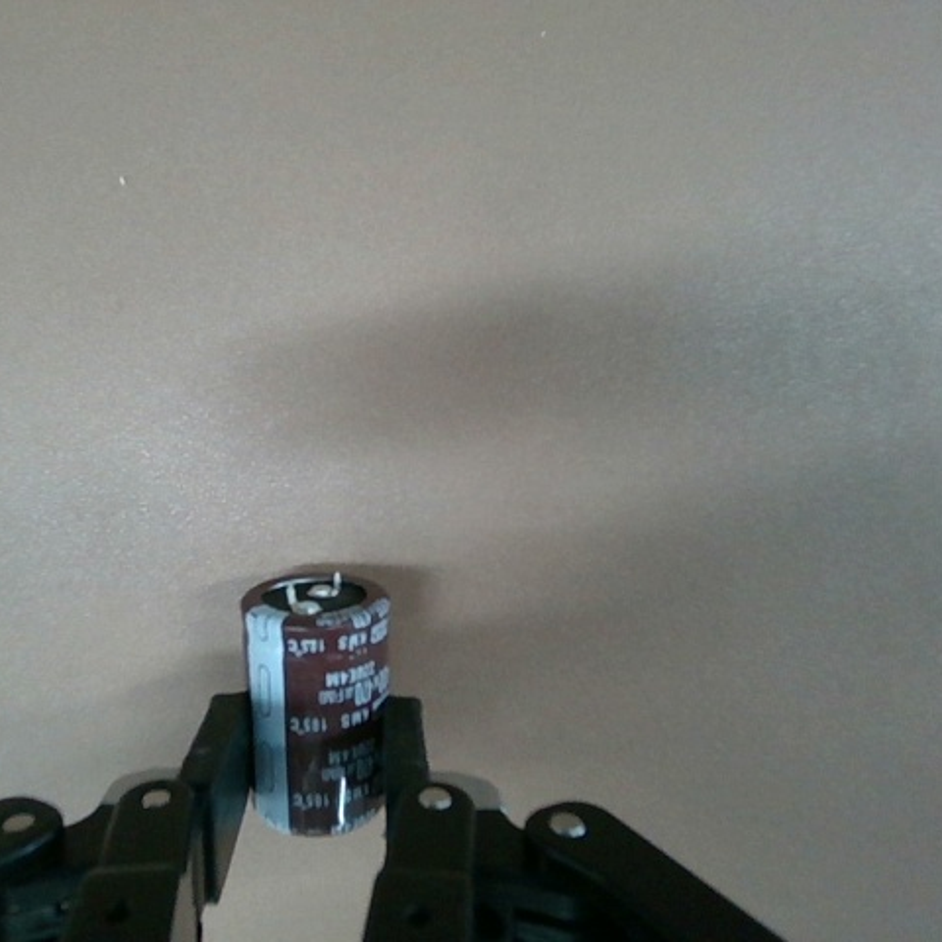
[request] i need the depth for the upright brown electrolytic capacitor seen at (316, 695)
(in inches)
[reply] 5.7in.
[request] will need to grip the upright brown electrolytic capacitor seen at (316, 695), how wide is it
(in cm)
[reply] 2.6cm.
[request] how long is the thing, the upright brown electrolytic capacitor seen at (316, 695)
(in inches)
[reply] 2.1in.
